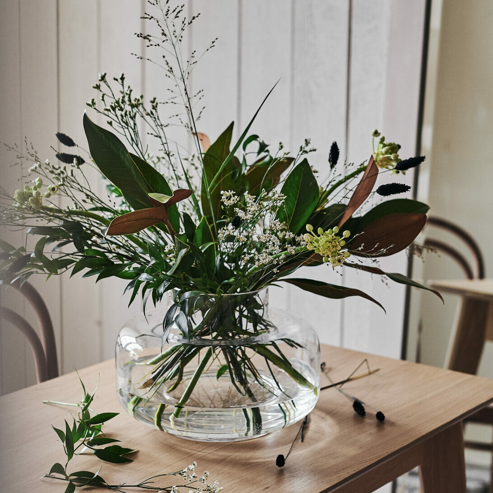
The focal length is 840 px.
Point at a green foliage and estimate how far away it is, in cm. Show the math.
Location: (299, 197)
Edge pixels: (292, 231), (306, 160)
Size in the image = √((306 - 292)² + (231 - 160)²) = 72 px
Actual size ≈ 10.4 cm
Distance from the camera = focal length × actual size / size in the image = 840 × 10.4 / 72 = 121.3 cm
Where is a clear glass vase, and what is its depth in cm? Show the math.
Location: (218, 366)
Edge pixels: (116, 365), (319, 369)
Size in the image = √((319 - 116)² + (369 - 365)²) = 203 px
Actual size ≈ 28.7 cm
Distance from the camera = focal length × actual size / size in the image = 840 × 28.7 / 203 = 118.8 cm
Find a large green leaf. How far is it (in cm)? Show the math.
Location: (330, 289)
Edge pixels: (279, 279), (384, 308)
Size in the image = √((384 - 279)² + (308 - 279)²) = 109 px
Actual size ≈ 15.6 cm
Distance from the camera = focal length × actual size / size in the image = 840 × 15.6 / 109 = 120.2 cm
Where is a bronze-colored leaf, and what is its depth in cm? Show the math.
Location: (387, 235)
Edge pixels: (349, 250), (425, 219)
Size in the image = √((425 - 349)² + (250 - 219)²) = 82 px
Actual size ≈ 11.5 cm
Distance from the camera = focal length × actual size / size in the image = 840 × 11.5 / 82 = 117.8 cm
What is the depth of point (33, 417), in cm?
128.2
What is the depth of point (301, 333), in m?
1.246
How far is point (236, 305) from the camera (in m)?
1.155
